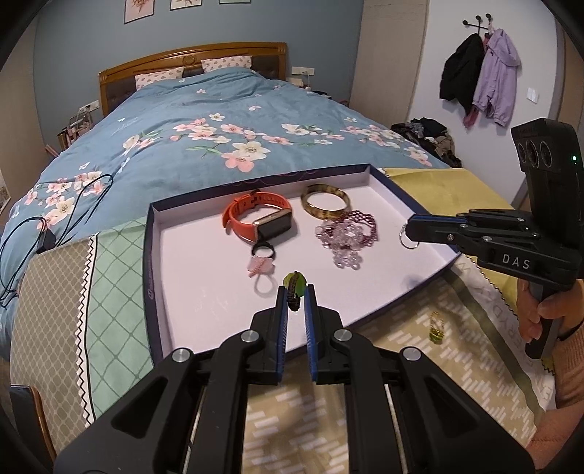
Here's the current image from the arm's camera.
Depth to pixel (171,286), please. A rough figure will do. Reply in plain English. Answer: The depth of pixel (171,286) is 18 cm.
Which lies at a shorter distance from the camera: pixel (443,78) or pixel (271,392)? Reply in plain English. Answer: In this photo, of pixel (443,78) and pixel (271,392), the one closer to the camera is pixel (271,392).
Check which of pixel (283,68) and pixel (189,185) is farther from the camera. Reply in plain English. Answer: Measured from the camera, the farther of pixel (283,68) and pixel (189,185) is pixel (283,68).
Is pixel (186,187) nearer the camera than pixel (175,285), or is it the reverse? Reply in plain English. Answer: Of pixel (186,187) and pixel (175,285), the shallower in depth is pixel (175,285).
